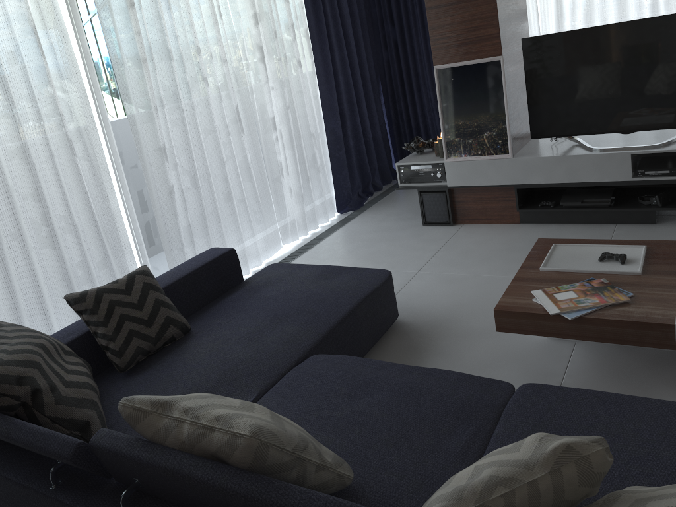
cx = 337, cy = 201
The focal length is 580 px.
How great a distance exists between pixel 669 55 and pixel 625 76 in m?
0.27

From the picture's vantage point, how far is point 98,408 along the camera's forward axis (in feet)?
6.49

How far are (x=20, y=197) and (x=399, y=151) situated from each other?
12.9ft

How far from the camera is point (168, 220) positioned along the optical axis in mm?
3630

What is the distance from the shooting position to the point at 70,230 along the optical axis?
312 cm

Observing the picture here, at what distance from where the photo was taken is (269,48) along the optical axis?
452cm

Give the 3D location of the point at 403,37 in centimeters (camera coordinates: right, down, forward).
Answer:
(64, -162, 575)

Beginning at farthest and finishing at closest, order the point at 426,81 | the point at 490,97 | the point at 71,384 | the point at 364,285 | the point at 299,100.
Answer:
the point at 426,81 > the point at 299,100 > the point at 490,97 > the point at 364,285 > the point at 71,384

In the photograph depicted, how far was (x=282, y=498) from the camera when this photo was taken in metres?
1.19

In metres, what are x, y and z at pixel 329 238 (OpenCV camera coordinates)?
(-0.07, 0.30, 4.70)

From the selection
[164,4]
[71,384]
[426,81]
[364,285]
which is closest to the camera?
[71,384]

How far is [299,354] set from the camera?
236 cm

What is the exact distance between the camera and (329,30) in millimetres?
5173

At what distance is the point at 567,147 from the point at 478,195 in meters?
0.70

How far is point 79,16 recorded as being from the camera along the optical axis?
3275 millimetres

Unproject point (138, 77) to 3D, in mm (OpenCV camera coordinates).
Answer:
(-1175, -732, 3443)

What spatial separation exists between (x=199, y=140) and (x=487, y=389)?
102 inches

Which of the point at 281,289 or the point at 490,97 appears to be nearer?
the point at 281,289

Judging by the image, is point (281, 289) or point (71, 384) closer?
point (71, 384)

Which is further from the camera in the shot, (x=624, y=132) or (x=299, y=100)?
(x=299, y=100)

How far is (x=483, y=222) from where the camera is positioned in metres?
4.37

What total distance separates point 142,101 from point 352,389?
2.27 metres

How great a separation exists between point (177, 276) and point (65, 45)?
54.4 inches
